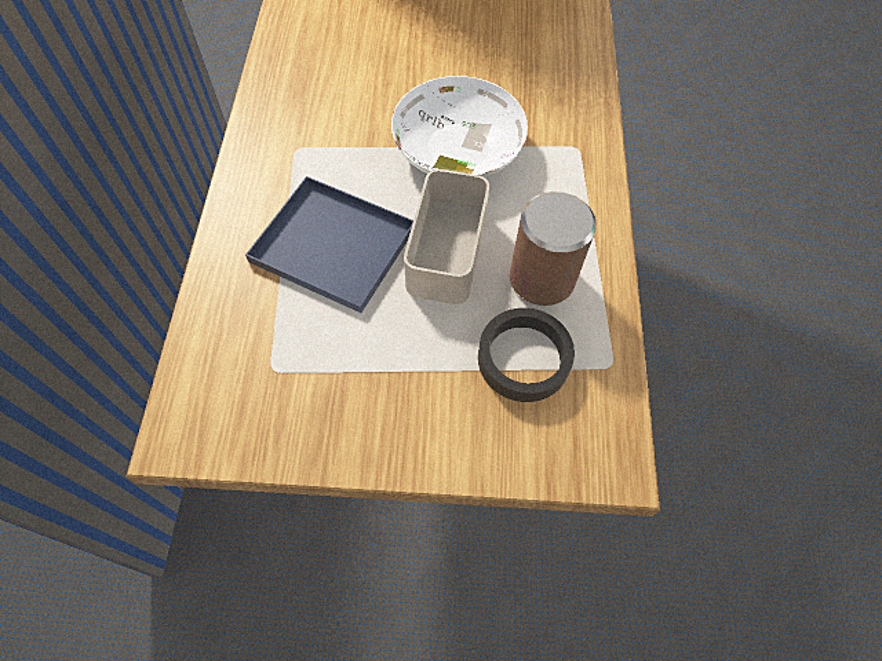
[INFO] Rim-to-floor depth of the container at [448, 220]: 5.3 centimeters
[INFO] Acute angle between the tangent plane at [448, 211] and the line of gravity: 89°
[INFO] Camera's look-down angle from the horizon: 62°
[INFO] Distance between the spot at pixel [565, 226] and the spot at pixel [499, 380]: 16.4 centimeters
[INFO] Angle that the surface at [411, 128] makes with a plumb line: 56°
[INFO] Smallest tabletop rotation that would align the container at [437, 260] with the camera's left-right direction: 79°
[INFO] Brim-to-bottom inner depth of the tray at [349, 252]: 1.2 centimeters
